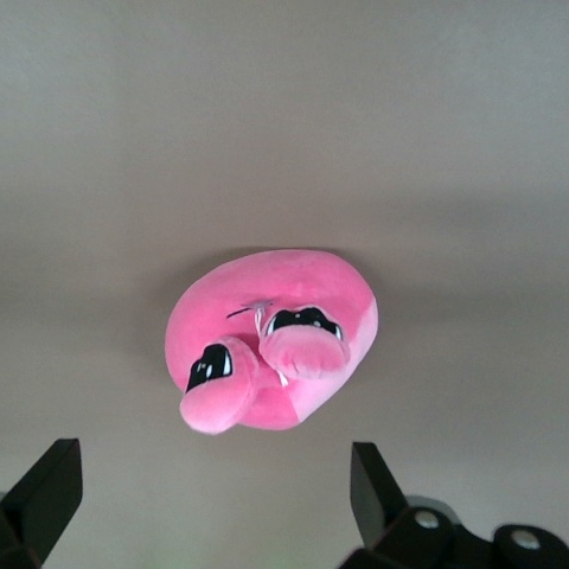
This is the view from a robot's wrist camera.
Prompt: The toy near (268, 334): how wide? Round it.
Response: about 17 cm

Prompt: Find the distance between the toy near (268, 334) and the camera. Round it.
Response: about 29 cm

